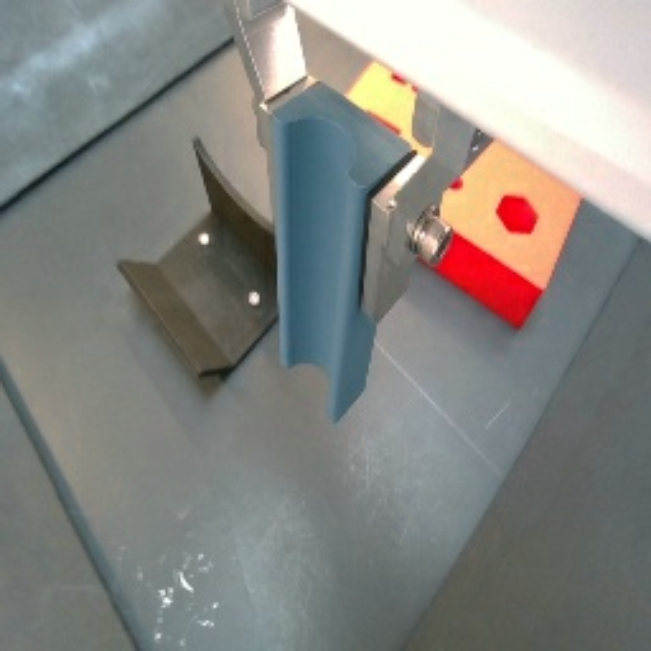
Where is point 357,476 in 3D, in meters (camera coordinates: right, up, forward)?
(0.031, -0.089, 0.309)

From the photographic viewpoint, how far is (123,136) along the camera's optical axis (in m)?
0.462

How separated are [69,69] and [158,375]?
0.298 meters

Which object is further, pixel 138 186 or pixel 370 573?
pixel 138 186

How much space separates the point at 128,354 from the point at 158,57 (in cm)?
29.5

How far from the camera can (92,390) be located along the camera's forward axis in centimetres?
34.2

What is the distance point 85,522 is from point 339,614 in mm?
199

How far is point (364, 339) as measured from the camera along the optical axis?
0.157 m

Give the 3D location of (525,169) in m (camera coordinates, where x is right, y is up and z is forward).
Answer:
(0.188, 0.107, 0.358)

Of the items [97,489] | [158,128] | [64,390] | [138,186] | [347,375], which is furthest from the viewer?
[158,128]

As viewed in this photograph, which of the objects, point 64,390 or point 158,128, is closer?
point 64,390

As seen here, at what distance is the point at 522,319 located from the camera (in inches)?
13.47

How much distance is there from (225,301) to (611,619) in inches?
12.40

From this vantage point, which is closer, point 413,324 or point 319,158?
point 319,158

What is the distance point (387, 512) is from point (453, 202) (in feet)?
0.668

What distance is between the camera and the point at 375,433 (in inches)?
12.67

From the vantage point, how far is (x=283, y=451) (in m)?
0.318

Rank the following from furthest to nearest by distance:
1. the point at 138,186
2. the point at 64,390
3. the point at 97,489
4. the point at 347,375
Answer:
the point at 138,186
the point at 64,390
the point at 97,489
the point at 347,375

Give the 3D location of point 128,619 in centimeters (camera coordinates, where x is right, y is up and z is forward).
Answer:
(-13.3, -15.5, 27.6)

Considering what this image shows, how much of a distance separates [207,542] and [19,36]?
1.444ft

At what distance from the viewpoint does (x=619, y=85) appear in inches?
2.02

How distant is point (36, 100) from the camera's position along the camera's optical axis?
427 millimetres

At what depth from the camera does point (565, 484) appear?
266 mm
